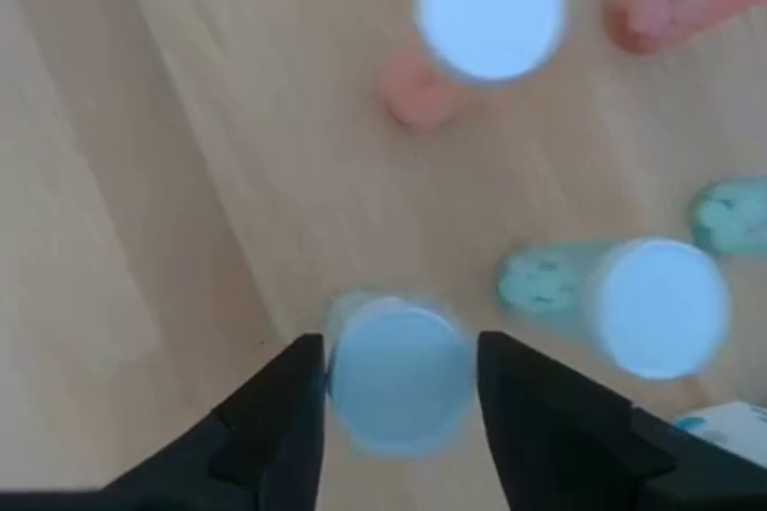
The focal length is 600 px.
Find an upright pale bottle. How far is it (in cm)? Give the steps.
Location: (398, 380)
Endpoints: (398, 297), (398, 456)
Apparent span = 456 - 297 = 159 px
Real span ≈ 2.8 cm
Depth = focal length · real span / apparent span = 600 · 2.8 / 159 = 10.6 cm
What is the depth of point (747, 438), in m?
0.156
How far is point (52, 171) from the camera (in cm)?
20.5
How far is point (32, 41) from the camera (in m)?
0.202
